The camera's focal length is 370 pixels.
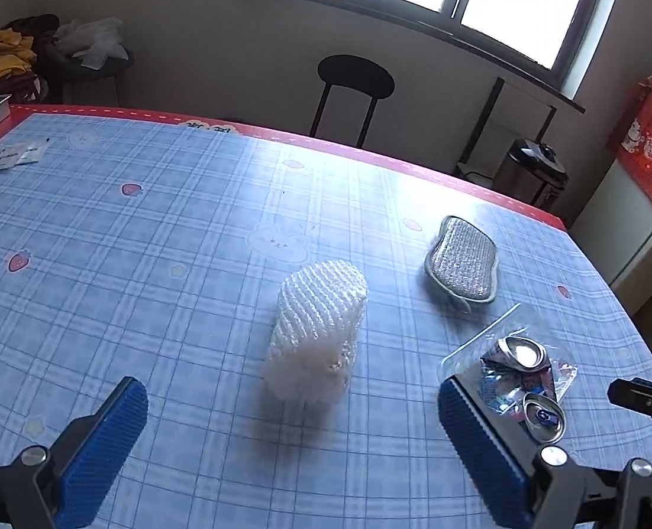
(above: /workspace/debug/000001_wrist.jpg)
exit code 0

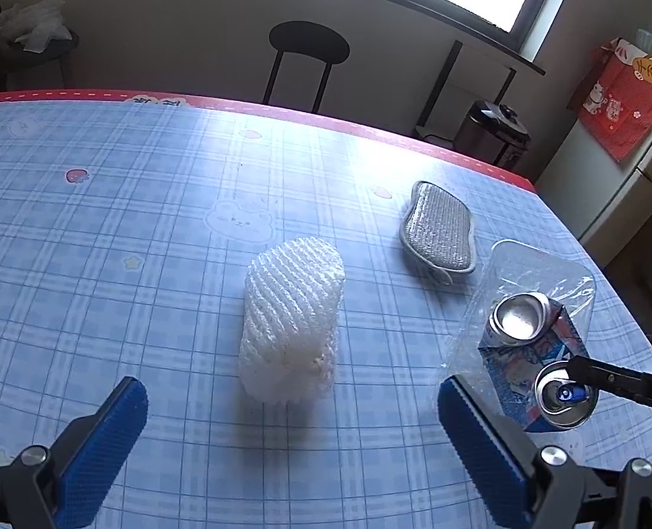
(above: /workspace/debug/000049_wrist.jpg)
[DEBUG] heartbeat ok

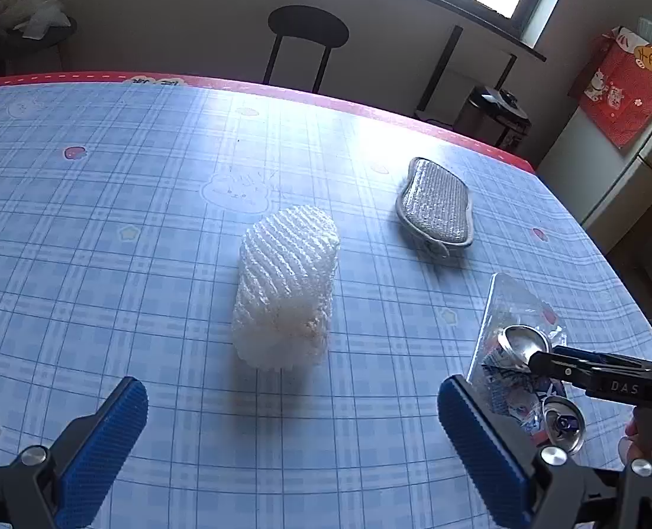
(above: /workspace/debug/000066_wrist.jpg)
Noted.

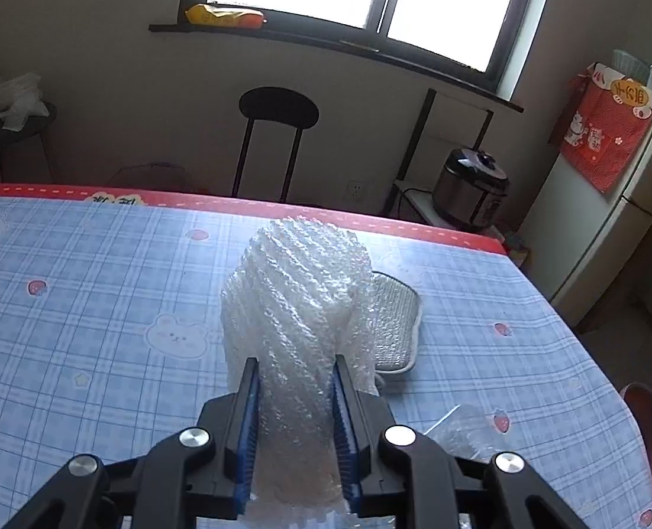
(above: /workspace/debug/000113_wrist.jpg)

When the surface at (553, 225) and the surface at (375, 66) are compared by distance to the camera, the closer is the surface at (375, 66).
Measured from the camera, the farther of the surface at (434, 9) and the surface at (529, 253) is the surface at (529, 253).
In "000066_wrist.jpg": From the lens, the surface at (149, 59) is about 1.00 m away.
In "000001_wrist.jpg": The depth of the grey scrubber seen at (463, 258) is 0.42 m.
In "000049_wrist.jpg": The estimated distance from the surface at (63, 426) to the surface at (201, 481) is 0.10 m.
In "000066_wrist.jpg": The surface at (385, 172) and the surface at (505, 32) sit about 1.38 m from each other.
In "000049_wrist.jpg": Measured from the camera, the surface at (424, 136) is 1.46 m away.
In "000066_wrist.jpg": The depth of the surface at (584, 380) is 0.20 m.
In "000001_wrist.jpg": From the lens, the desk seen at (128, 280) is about 0.30 m away.
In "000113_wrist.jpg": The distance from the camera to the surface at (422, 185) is 1.57 m.
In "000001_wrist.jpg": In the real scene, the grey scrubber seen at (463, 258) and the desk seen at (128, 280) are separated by 0.36 m, point to point.
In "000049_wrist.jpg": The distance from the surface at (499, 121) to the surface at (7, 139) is 1.37 m.
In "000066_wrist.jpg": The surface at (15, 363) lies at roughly 0.17 m from the camera.
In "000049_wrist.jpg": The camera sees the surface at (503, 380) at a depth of 0.25 m.
